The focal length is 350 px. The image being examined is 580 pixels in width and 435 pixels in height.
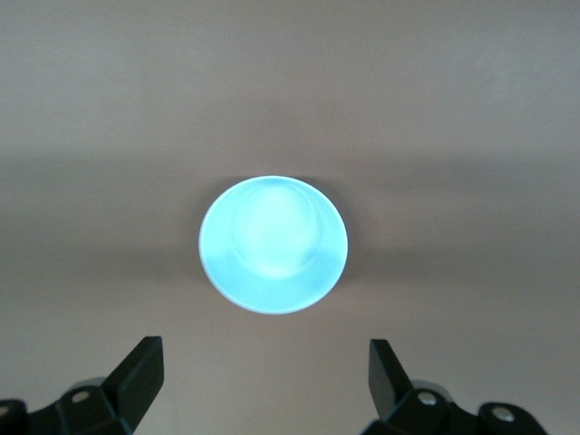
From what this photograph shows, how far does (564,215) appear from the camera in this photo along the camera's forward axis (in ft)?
1.026

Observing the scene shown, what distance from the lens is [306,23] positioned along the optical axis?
0.275 m

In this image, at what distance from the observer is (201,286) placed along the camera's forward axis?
34.0 centimetres

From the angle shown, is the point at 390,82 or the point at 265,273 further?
the point at 265,273

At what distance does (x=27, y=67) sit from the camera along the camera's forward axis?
0.287m

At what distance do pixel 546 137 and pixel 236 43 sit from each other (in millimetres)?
271

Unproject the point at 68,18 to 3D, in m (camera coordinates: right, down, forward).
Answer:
(-0.178, -0.160, 0.277)

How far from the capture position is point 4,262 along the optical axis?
33.6 cm

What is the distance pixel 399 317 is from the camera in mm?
344

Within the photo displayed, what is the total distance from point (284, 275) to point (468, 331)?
192 millimetres

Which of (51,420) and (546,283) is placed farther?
(546,283)

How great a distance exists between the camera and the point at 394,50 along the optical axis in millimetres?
279

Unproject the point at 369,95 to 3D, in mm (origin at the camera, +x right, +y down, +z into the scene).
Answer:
(64, -102, 289)

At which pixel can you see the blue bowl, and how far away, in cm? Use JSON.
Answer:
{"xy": [273, 243], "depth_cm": 32.6}

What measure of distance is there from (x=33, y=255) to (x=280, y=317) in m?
0.246

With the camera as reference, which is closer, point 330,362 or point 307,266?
point 307,266

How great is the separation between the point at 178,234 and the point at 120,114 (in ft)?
0.377

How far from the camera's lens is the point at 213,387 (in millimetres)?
371
